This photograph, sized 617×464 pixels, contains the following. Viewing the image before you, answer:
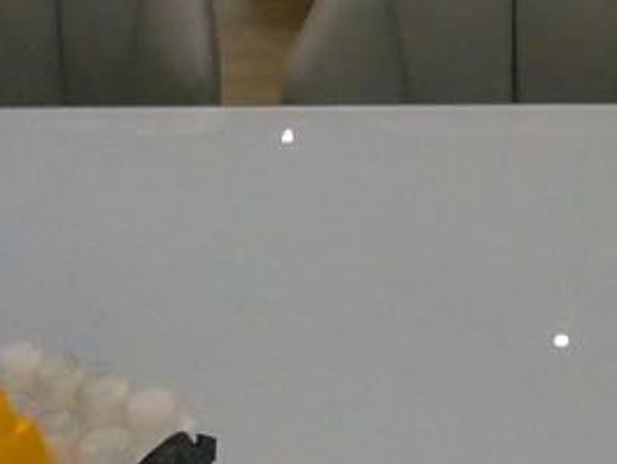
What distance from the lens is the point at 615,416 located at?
0.477m

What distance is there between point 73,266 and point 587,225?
1.205ft

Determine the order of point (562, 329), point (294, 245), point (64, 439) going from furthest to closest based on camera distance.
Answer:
1. point (294, 245)
2. point (562, 329)
3. point (64, 439)

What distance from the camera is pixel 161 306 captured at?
625mm

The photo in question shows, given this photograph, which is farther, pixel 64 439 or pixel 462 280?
pixel 462 280

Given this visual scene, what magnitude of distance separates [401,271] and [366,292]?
3.4cm

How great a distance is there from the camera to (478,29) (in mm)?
983

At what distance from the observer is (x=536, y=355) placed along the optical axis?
1.749 ft

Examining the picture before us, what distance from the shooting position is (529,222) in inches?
26.49

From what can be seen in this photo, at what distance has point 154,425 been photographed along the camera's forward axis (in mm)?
478

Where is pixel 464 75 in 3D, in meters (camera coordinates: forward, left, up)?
(0.992, -0.169, 0.169)

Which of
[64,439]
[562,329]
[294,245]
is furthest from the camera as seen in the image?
[294,245]

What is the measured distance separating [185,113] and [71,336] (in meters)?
0.371

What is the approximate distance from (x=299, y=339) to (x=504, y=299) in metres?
0.133

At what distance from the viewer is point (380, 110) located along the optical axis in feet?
2.914

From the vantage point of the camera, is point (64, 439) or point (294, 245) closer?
point (64, 439)

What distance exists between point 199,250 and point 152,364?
0.454 feet

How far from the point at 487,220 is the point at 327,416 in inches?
9.48

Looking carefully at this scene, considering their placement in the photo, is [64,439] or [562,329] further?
[562,329]

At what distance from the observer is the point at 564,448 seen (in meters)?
0.461

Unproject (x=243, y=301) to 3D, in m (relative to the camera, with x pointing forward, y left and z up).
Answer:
(0.621, 0.040, -0.046)

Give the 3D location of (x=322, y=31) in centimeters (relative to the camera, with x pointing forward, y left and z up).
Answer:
(96.0, -1.7, 20.5)

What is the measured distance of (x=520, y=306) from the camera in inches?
22.81
